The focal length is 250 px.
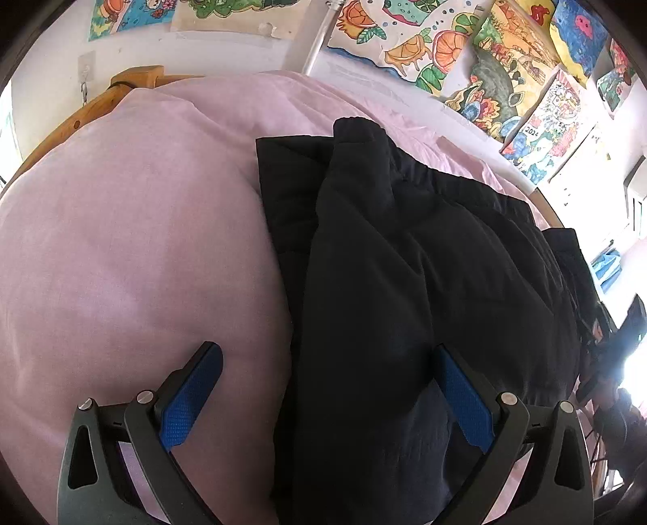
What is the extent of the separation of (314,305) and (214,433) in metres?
0.074

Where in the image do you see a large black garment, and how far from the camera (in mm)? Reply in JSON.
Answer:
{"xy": [404, 291], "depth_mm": 108}

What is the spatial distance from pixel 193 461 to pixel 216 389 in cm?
3.7

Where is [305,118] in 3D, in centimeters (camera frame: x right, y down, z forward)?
(-2.2, -17.3, 23.9)

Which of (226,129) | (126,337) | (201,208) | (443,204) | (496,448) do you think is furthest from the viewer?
(226,129)

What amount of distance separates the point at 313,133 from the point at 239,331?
0.217 m

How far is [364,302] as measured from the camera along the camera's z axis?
0.327ft

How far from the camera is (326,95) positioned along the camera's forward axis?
281mm

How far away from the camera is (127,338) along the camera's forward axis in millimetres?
79

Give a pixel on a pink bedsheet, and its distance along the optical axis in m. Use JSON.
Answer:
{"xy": [134, 242], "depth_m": 0.098}

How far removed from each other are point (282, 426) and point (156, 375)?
59mm

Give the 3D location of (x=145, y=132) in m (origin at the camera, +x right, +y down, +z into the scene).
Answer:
(-0.146, -0.114, 0.138)

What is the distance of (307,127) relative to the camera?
0.235m

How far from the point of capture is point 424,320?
10.7 centimetres

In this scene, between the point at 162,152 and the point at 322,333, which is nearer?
the point at 322,333

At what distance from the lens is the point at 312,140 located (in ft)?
0.603

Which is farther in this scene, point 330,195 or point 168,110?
point 168,110

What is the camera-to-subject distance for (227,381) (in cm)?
9.7

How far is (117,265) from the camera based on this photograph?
0.291 feet
